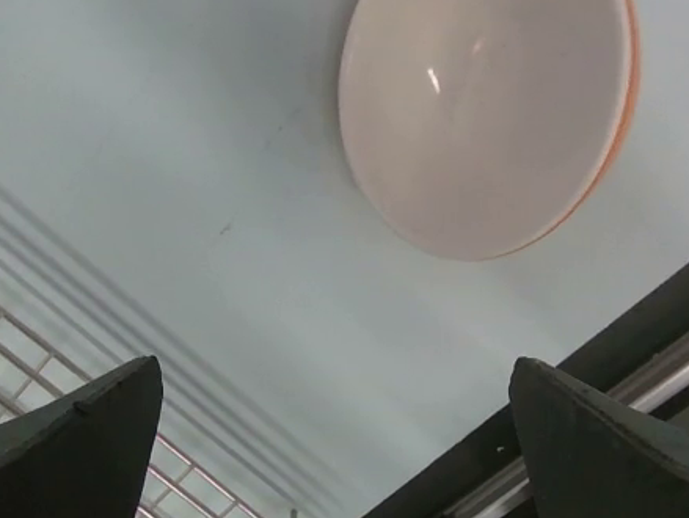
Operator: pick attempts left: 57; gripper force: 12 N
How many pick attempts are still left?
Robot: 57 pick attempts
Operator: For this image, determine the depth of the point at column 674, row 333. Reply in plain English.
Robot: The point at column 674, row 333 sits about 30.4 centimeters away.
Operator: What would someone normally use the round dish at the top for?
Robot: It is normally used for holding or serving food.
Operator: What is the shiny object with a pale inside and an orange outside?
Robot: It is a bowl.
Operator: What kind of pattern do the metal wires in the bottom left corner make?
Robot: A grid pattern
